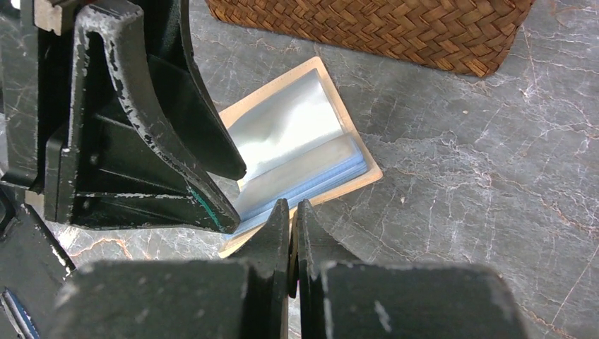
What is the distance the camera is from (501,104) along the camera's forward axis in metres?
0.205

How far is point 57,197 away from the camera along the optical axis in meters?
0.123

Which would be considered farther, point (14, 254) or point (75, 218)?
point (14, 254)

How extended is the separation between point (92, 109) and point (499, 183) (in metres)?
0.222

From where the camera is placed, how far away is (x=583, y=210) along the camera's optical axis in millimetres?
179

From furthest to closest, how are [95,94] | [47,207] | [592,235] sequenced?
[592,235] → [47,207] → [95,94]

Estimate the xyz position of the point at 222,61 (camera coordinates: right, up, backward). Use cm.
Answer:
(-7.0, 10.3, -28.6)

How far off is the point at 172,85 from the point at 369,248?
159mm

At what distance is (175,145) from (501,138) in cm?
20.0

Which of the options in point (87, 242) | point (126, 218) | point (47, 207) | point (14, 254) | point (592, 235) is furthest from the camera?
point (14, 254)

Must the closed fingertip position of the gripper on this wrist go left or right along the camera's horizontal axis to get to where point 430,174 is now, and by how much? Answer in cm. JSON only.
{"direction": "right", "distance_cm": 9.3}

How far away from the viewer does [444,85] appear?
0.719ft

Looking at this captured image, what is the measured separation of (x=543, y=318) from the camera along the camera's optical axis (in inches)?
6.83

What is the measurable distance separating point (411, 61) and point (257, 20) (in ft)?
0.444

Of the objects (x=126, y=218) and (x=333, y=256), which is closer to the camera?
(x=333, y=256)

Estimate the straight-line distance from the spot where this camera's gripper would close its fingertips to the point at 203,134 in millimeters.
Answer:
73

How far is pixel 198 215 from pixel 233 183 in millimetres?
94

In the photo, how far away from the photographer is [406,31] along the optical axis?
197mm

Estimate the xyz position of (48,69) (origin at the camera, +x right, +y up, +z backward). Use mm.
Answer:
(-84, 34, -101)

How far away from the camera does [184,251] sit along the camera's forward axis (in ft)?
0.831

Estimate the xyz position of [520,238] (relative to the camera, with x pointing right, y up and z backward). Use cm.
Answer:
(13.6, -4.2, -18.5)

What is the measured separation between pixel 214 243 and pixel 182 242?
31 millimetres

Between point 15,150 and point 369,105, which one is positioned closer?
point 15,150

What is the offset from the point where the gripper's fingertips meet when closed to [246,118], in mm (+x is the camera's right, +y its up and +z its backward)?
(-38, 57, -85)

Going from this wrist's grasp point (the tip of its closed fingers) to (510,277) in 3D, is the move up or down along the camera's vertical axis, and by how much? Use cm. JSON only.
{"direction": "down", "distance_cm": 4.8}

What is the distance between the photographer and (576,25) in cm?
20.2

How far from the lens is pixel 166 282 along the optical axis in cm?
3.3
